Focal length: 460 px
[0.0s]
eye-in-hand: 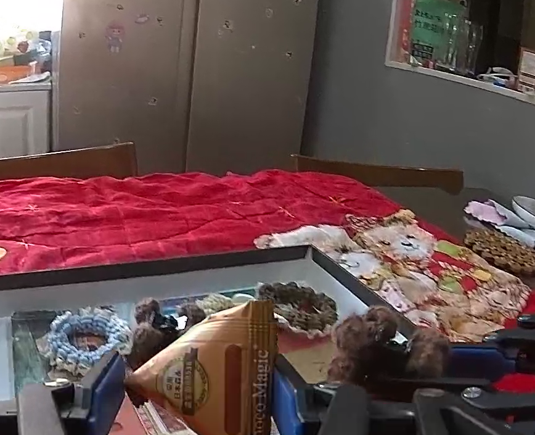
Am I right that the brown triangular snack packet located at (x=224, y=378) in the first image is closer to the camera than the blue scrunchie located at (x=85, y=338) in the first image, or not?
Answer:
yes
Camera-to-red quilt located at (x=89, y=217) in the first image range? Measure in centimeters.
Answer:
about 52.8 centimetres
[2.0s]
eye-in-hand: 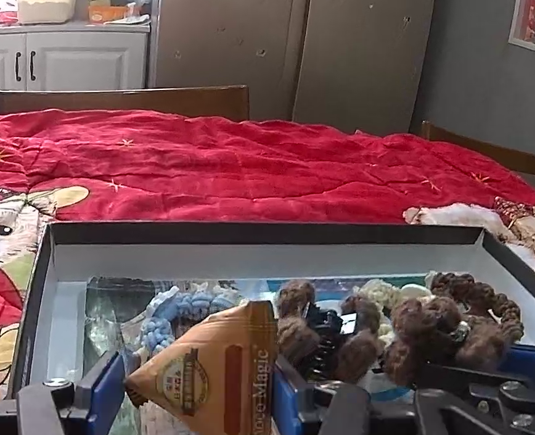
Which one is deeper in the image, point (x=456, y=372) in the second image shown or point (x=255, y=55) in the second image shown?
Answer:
point (x=255, y=55) in the second image shown
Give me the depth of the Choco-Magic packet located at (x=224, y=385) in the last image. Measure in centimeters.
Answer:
about 13.7 centimetres
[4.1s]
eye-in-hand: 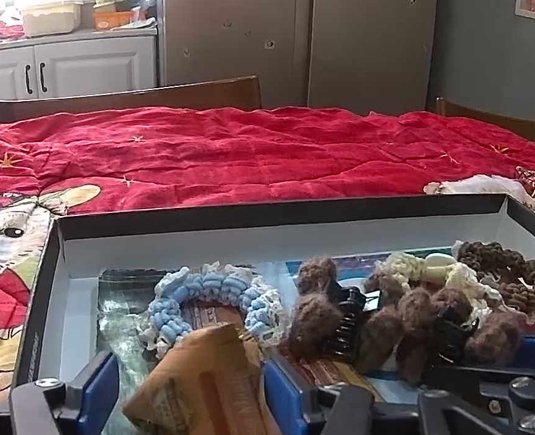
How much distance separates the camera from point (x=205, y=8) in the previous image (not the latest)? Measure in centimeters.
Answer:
about 125.1 centimetres
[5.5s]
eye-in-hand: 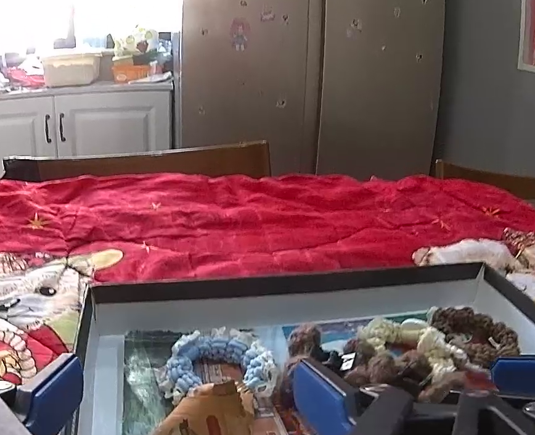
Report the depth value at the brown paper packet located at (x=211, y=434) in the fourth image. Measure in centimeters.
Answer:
about 18.0 centimetres
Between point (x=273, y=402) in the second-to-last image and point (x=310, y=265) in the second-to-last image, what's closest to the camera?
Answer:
point (x=273, y=402) in the second-to-last image
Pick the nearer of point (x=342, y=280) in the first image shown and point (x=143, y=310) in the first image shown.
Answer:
point (x=143, y=310) in the first image shown
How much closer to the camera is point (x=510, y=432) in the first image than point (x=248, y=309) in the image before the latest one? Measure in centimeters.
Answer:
13.3 centimetres
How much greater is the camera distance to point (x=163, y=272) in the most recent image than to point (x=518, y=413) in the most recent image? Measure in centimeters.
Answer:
about 29.7 centimetres
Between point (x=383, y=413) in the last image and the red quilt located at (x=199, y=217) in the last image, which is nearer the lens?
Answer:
point (x=383, y=413) in the last image
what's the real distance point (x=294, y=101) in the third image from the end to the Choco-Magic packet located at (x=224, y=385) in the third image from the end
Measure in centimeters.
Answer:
about 139.4 centimetres
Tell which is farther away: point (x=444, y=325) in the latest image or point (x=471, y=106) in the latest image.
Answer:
point (x=471, y=106) in the latest image
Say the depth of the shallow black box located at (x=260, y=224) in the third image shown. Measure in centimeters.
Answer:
about 26.6 centimetres
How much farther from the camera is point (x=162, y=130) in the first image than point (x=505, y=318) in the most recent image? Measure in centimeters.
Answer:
118.1 centimetres
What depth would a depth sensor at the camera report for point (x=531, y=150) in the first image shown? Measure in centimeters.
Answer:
about 100.5 centimetres
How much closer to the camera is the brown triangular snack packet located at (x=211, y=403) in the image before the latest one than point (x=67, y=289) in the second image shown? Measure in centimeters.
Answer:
9.0 centimetres
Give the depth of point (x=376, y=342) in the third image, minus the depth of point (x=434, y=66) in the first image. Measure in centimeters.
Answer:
-112.6 centimetres
